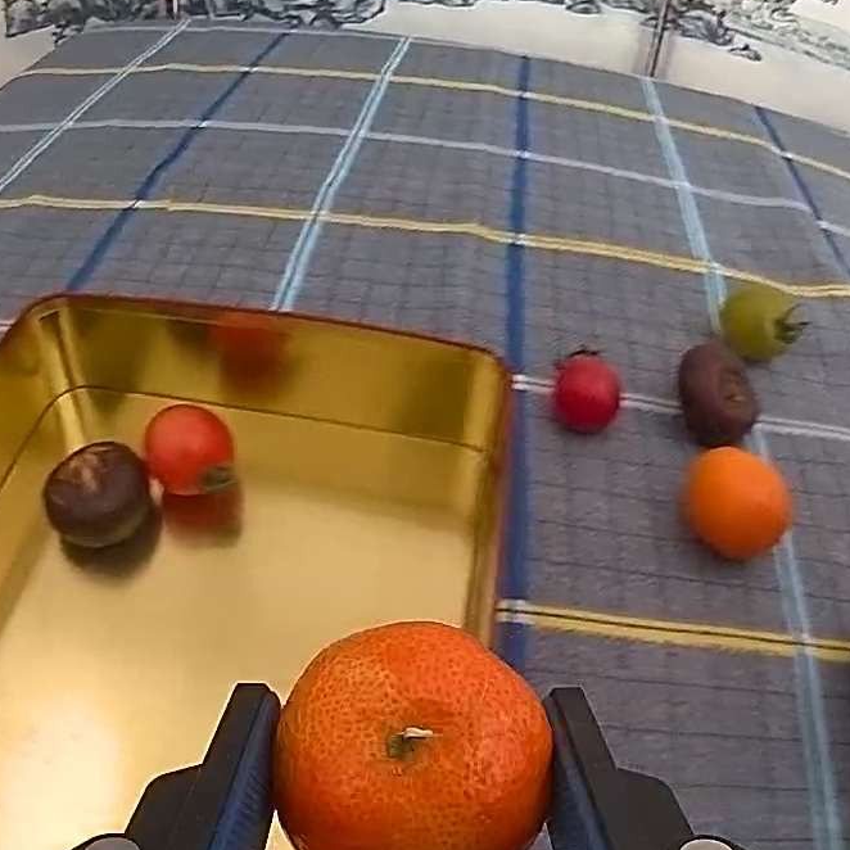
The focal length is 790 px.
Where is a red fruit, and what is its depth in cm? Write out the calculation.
Location: (583, 393)
Endpoints: (586, 349), (586, 432)
Size in pixels = 432 - 349 = 83 px
True size ≈ 3.2 cm
Depth = focal length · true size / size in pixels = 790 · 3.2 / 83 = 30.5 cm
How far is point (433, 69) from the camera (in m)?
0.55
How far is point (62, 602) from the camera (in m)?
0.24
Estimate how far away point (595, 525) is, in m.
0.28
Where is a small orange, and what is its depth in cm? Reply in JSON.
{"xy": [733, 497], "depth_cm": 24.9}
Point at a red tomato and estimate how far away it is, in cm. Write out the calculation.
Location: (184, 439)
Endpoints: (186, 404), (190, 494)
Size in pixels = √((190 - 186)² + (494 - 404)²) = 90 px
True size ≈ 3.0 cm
Depth = focal length · true size / size in pixels = 790 · 3.0 / 90 = 26.3 cm
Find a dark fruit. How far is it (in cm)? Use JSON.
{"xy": [719, 405], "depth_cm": 28.7}
